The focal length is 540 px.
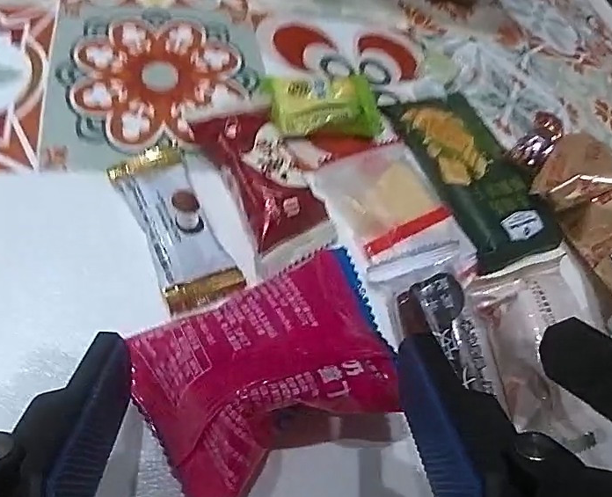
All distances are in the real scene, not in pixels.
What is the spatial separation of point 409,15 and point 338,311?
0.21 metres

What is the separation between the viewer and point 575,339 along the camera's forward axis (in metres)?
0.13

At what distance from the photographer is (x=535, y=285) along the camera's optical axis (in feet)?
0.57

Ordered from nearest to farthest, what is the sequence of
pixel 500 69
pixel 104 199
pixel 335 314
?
pixel 335 314
pixel 104 199
pixel 500 69

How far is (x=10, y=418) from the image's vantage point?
12.9 centimetres

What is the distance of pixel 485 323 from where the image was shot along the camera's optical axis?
17.3 cm

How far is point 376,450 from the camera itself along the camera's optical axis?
0.16 m

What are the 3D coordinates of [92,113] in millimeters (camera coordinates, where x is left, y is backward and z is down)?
(80, -187, -50)

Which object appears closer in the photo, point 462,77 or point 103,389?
point 103,389

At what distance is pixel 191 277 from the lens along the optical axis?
160mm

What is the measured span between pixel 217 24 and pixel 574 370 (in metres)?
0.21

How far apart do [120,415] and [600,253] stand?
0.19 metres

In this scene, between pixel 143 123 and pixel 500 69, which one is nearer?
pixel 143 123

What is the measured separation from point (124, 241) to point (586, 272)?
0.20 meters

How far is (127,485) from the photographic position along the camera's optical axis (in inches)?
5.15

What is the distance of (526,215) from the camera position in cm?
20.9

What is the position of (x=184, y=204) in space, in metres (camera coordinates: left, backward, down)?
(0.039, -0.170, -0.014)

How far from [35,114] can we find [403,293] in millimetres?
147

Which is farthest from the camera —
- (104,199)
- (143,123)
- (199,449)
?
(143,123)

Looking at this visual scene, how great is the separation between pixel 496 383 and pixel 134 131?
0.15 metres

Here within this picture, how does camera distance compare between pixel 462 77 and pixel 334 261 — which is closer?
pixel 334 261

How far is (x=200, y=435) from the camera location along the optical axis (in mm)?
127

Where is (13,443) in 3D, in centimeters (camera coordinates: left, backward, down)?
(4.6, -7.3, 3.2)
